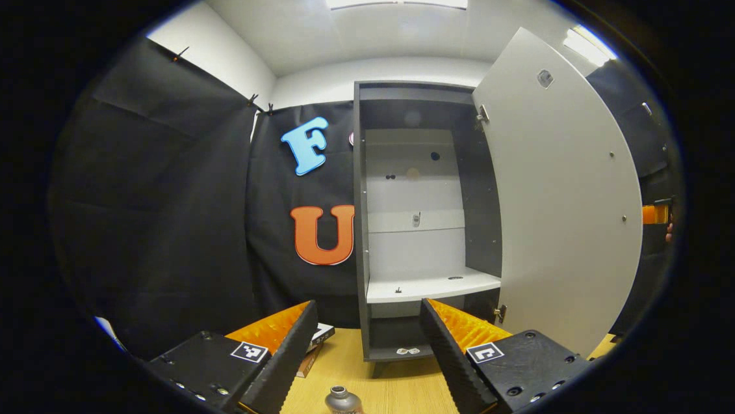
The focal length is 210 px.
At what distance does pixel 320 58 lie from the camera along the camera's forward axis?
161.4 cm

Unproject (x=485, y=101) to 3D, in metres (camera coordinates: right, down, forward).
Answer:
(0.307, -0.321, 0.419)

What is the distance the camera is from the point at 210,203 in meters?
0.700

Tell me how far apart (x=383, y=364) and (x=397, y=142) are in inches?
34.22

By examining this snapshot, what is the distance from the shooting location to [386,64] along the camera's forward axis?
1621mm

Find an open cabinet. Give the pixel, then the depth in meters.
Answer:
(361, 235), 0.418 meters

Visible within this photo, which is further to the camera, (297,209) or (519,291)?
(297,209)

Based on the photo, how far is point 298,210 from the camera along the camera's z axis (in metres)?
0.886

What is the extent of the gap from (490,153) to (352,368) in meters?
0.813

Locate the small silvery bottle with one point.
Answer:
[344, 405]

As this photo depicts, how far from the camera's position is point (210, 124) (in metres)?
0.684

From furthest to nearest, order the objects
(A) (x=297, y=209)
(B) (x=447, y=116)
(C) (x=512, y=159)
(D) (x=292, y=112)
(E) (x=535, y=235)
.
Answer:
(D) (x=292, y=112)
(A) (x=297, y=209)
(B) (x=447, y=116)
(C) (x=512, y=159)
(E) (x=535, y=235)

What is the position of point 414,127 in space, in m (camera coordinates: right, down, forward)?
(0.172, -0.335, 0.711)

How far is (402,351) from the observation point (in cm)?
39.8

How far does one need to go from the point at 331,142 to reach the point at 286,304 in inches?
35.85

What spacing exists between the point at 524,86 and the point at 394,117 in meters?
0.431

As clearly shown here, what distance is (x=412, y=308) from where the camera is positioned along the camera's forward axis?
0.619 meters

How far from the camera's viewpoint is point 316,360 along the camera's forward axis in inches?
19.48

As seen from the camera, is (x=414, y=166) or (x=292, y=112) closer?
(x=414, y=166)

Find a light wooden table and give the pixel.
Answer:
(409, 392)
